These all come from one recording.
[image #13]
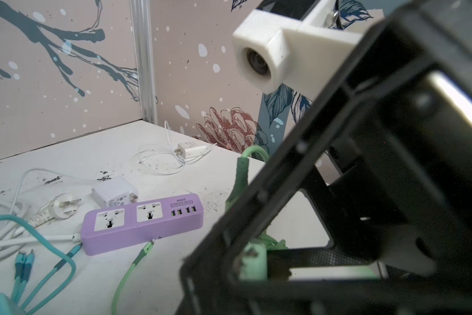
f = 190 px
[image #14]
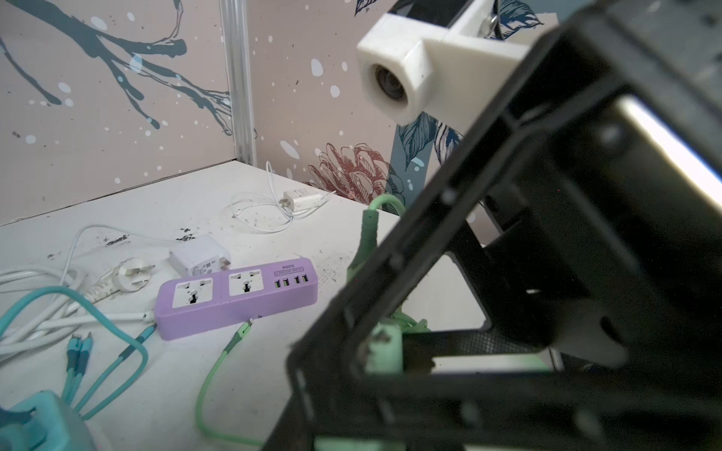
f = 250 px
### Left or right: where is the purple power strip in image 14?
Left.

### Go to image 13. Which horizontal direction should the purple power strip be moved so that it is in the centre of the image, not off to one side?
Right.

